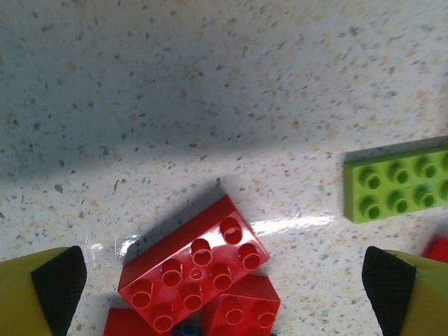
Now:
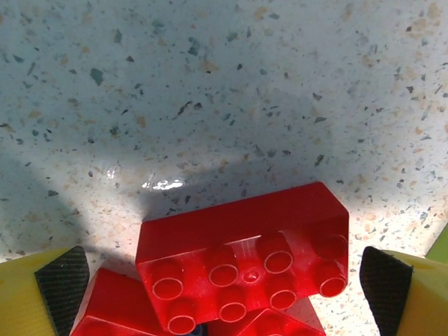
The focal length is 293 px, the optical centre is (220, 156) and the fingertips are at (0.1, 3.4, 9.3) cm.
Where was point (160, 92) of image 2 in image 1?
[98, 182]
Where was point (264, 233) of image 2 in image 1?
[193, 241]
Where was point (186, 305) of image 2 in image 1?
[163, 308]
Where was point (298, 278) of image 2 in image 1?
[227, 264]
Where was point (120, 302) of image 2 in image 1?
[127, 325]
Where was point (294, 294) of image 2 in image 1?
[227, 275]
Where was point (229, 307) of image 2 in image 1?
[188, 299]
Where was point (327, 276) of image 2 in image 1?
[244, 255]
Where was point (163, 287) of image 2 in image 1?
[141, 300]
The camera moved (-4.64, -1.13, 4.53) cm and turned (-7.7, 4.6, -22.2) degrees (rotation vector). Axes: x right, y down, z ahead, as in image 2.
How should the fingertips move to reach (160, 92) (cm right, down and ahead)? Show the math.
Match in image 1: (98, 182)
Lens distortion: small
Corrected for the turn = (98, 182) rotated by (7.7, -4.6, 22.2) degrees = (76, 89)
Shift in x = 76 − 160 = -84 px
Pixels from centre = 76 − 220 = -144 px
Depth = (focal length × move right − pixels from centre × move ahead) / shift = (293 × (-4.64) − (-144) × 4.53) / (-84) = (-1359.52 − (-652.32)) / (-84) = -707.2 / (-84) = 8.4 cm
Right of the camera = (x − centre x) × depth / focal length = (160 − 220) × 8.4 / 293 = -1.7 cm
Down from the camera = (y − centre y) × depth / focal length = (92 − 156) × 8.4 / 293 = -1.8 cm
Offset = (right, down, depth) − fingertips = (-1.7, -1.8, 8.4) − (0.1, 3.4, 9.3) = (-1.8, -5.2, -0.9) cm
Would the fingertips close on that exact spot? no
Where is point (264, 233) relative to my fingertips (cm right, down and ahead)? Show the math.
Match in image 1: (193, 241)
Lens distortion: small
Corrected for the turn = (193, 241) rotated by (7.7, -4.6, 22.2) degrees = (148, 181)
Shift in x = 148 − 264 = -116 px
Pixels from centre = 148 − 220 = -72 px
Depth = (focal length × move right − pixels from centre × move ahead) / shift = (293 × (-4.64) − (-72) × 4.53) / (-116) = (-1359.52 − (-326.16)) / (-116) = -1033.36 / (-116) = 8.9 cm
Right of the camera = (x − centre x) × depth / focal length = (264 − 220) × 8.9 / 293 = 1.3 cm
Down from the camera = (y − centre y) × depth / focal length = (233 − 156) × 8.9 / 293 = 2.3 cm
Offset = (right, down, depth) − fingertips = (1.3, 2.3, 8.9) − (0.1, 3.4, 9.3) = (1.2, -1.1, -0.4) cm
Would the fingertips close on that exact spot? maybe
